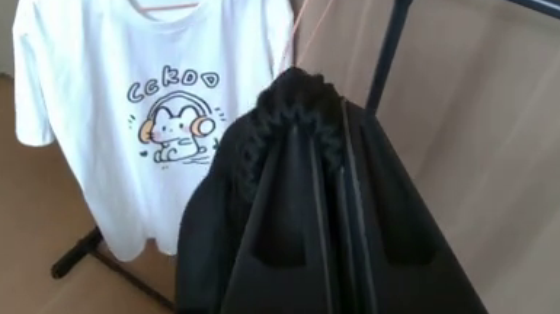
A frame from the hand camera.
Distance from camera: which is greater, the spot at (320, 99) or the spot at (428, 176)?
the spot at (428, 176)
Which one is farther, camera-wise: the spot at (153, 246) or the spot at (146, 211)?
the spot at (153, 246)
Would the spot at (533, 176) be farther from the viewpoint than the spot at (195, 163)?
no
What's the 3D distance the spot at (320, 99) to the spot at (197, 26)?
29.5 inches
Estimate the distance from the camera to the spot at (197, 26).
32.1 inches
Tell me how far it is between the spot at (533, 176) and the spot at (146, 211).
32.4 inches
